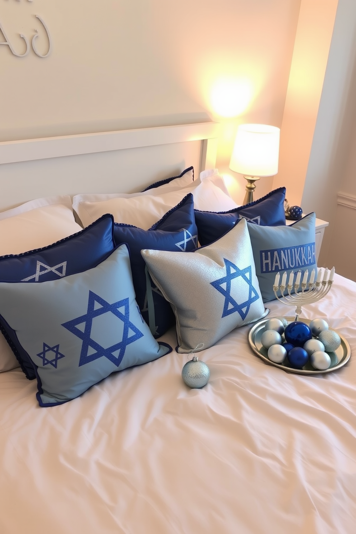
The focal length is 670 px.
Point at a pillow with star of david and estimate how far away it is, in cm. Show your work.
Position in the image: (157, 239)
Edge pixels: (151, 331), (189, 192)
Size in pixels = sqrt((189 - 151)^2 + (331 - 192)^2) = 144 px
Physical size: about 50.7 cm
Depth = focal length * physical size / size in pixels = 670 * 50.7 / 144 = 235.9 cm
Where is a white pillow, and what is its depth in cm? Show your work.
Position in the image: (151, 204)
Edge pixels: (75, 210), (229, 197)
Size in pixels = sqrt((229 - 75)^2 + (210 - 197)^2) = 155 px
Physical size: about 60.8 cm
Depth = focal length * physical size / size in pixels = 670 * 60.8 / 155 = 262.8 cm
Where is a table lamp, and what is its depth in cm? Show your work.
Position in the image: (255, 154)
Edge pixels: (246, 203), (261, 124)
Size in pixels = sqrt((261 - 246)^2 + (203 - 124)^2) = 80 px
Physical size: about 36.8 cm
Depth = focal length * physical size / size in pixels = 670 * 36.8 / 80 = 308.2 cm
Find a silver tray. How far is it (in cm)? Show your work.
Position in the image: (307, 368)
Edge pixels: (248, 340), (346, 362)
Size in pixels = sqrt((346 - 248)^2 + (362 - 340)^2) = 100 px
Physical size: about 34.3 cm
Depth = focal length * physical size / size in pixels = 670 * 34.3 / 100 = 229.8 cm
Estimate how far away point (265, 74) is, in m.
3.255
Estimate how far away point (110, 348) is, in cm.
211.1
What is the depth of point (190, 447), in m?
1.909
